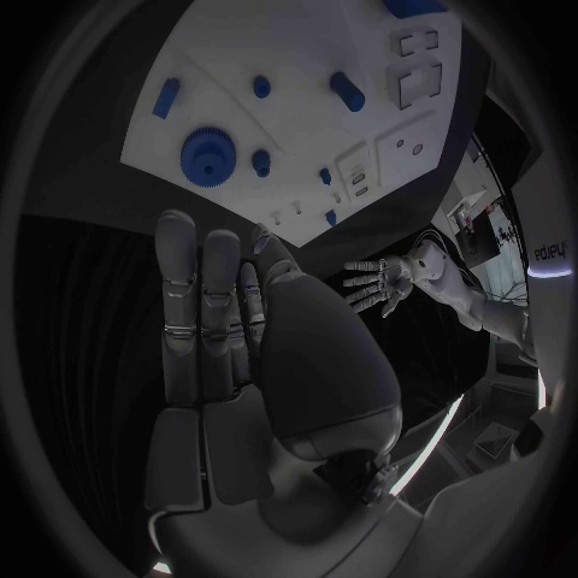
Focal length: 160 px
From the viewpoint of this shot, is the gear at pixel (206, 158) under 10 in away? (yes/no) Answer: Yes.
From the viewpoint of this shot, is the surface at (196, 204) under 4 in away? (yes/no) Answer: No.
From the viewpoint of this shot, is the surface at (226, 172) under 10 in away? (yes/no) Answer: Yes.
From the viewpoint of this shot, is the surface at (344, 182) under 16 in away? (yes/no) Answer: Yes.
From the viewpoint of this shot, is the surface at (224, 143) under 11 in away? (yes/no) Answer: Yes.
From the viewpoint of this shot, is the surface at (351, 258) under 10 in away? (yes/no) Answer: No.
